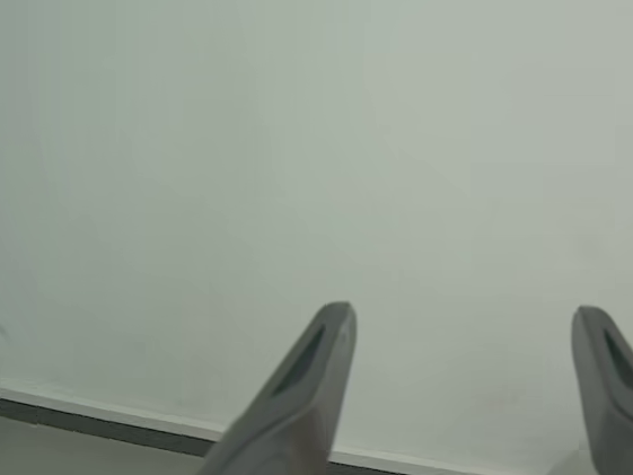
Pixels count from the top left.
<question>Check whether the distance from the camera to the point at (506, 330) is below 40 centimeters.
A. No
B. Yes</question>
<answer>A.</answer>
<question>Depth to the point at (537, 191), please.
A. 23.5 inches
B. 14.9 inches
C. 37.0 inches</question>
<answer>A.</answer>
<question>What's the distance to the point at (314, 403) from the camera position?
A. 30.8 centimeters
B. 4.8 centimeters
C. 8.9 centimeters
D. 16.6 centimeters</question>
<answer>C.</answer>
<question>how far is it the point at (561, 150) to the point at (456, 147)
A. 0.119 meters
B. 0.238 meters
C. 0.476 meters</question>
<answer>A.</answer>
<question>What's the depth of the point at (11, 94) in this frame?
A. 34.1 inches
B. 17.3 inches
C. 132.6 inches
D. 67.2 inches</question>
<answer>A.</answer>
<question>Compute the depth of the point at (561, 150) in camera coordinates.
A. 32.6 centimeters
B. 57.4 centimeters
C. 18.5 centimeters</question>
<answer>B.</answer>
